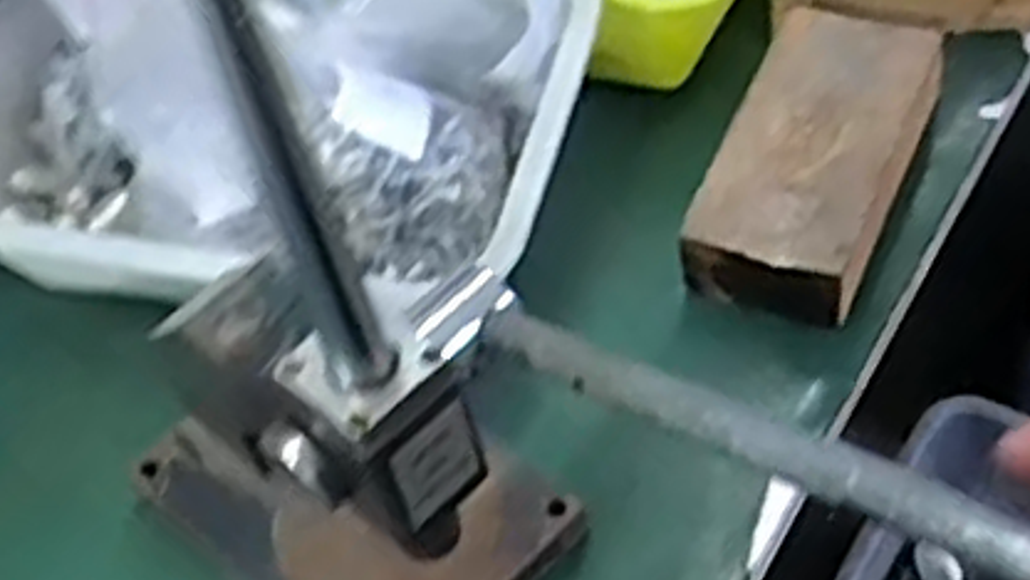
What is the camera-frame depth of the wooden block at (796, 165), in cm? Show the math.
Opposite edges: (873, 21), (748, 306)
True size across the view ~ 16.4 cm
Size in pixels = sqrt((873 - 748)**2 + (306 - 21)**2) = 311 px
Focal length ~ 1400 px
Distance = focal length * true size / size in pixels = 1400 * 16.4 / 311 = 73.8 cm
